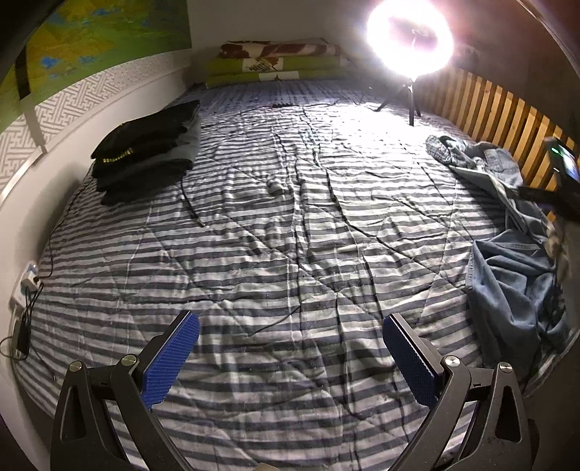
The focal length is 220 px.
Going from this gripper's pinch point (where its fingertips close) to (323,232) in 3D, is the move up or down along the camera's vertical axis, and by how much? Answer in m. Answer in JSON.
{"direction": "up", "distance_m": 0.058}

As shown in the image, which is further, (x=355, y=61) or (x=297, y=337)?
(x=355, y=61)

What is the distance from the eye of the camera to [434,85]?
0.88 meters

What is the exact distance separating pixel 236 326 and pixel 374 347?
0.17 meters

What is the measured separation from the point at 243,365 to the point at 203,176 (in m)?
0.39

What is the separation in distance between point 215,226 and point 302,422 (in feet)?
1.02

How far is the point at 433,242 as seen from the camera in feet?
1.07

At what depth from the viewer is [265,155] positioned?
49.6 cm

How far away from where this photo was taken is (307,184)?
415 mm

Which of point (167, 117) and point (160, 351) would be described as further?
point (167, 117)

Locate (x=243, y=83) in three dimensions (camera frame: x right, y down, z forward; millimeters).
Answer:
(-308, -1101, 1174)

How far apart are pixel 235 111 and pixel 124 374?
3.002 feet

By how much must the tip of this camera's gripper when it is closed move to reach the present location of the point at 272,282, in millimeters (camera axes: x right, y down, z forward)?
(-21, 11, 160)

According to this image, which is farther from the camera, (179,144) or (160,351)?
(179,144)

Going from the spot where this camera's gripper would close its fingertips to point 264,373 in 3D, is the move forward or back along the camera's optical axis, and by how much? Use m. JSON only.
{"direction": "forward", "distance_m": 0.090}

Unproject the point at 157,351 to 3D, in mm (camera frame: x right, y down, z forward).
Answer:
(-55, 43, 75)

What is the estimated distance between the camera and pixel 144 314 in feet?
0.85

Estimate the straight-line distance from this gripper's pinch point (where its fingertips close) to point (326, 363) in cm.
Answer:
13.9

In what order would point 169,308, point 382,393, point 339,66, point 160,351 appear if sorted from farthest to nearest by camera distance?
point 339,66 > point 169,308 > point 382,393 > point 160,351

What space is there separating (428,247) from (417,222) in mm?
57

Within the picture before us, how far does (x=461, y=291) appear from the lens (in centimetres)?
26.8

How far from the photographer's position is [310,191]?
40.3 cm

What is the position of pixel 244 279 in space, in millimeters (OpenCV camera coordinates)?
(-59, 43, 294)

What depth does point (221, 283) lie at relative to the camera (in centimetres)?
29.1

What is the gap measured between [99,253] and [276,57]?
142.4 cm

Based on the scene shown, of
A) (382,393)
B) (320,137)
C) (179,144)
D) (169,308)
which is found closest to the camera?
(382,393)

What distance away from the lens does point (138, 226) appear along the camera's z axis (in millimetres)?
370
